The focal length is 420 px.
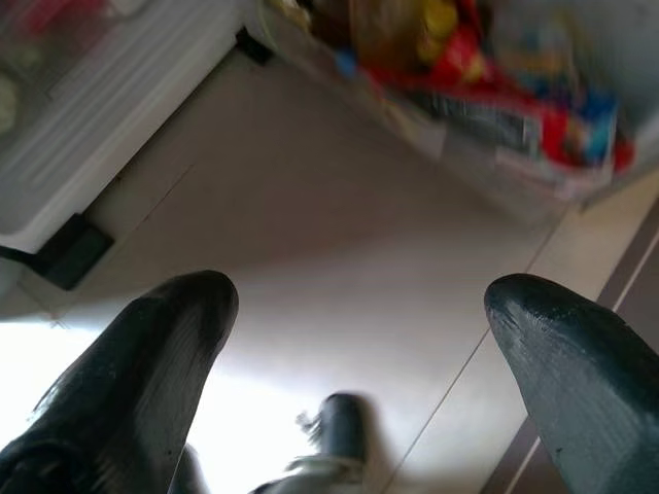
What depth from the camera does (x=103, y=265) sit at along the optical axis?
69.7 cm

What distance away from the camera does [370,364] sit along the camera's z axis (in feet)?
2.035

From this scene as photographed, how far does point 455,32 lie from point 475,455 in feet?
1.829

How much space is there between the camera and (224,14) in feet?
2.277

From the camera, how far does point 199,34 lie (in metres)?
0.680

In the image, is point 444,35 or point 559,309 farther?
point 444,35

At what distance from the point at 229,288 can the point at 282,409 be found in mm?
572

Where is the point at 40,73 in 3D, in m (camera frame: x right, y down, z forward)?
(-0.443, -0.260, 0.622)

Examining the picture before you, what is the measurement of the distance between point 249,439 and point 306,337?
171mm

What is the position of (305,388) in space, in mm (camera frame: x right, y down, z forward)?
(-40, 218, 621)

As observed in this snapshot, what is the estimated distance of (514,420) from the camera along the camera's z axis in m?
0.588

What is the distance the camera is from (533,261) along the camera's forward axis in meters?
0.634

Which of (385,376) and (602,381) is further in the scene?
(385,376)

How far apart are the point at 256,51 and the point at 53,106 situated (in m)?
0.348

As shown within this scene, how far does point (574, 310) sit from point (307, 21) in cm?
63.5

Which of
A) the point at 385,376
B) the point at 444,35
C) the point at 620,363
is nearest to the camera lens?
the point at 620,363

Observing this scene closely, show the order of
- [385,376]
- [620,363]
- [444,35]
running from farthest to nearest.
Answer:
[385,376] > [444,35] > [620,363]

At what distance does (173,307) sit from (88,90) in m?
0.742

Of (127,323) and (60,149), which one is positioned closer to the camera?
(127,323)

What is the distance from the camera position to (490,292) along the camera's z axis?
0.098m

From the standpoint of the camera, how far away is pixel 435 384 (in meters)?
0.606

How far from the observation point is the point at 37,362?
68.2cm

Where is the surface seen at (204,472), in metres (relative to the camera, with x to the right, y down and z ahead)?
(-0.188, 0.338, 0.605)
